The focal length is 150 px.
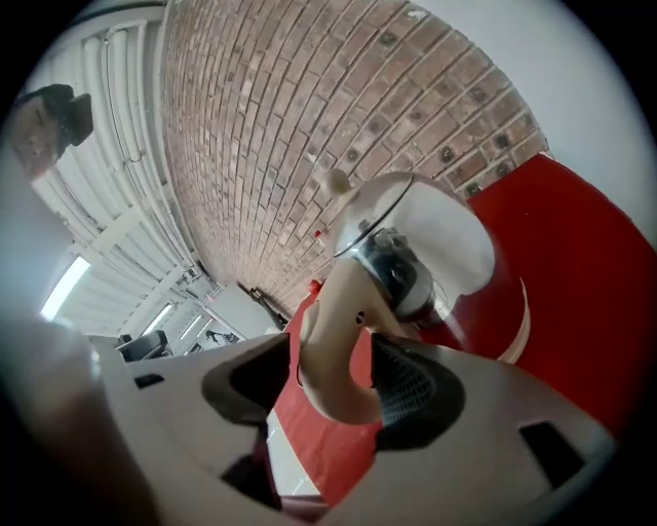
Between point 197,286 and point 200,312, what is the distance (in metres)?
0.859

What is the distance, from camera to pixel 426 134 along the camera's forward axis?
0.258 meters

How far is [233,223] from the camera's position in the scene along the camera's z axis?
95.7cm

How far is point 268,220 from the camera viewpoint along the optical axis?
75.4cm

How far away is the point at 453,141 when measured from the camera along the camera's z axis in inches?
9.33

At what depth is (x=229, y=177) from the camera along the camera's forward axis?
65.7cm

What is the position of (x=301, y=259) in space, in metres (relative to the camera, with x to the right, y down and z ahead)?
(-0.150, -0.022, 0.859)

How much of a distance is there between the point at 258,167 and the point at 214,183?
1.506 feet

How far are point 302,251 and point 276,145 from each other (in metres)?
0.494

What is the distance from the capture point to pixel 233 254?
137.5cm

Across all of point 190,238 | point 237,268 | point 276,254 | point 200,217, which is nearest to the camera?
point 276,254

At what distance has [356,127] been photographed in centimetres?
31.9

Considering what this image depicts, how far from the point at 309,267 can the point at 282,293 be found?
668mm

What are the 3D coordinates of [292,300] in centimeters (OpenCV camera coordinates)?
(-34.3, 35.4, 143.4)

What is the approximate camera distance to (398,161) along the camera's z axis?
0.334m

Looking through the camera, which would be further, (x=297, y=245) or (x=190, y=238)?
(x=190, y=238)

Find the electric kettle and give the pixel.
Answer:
(416,248)
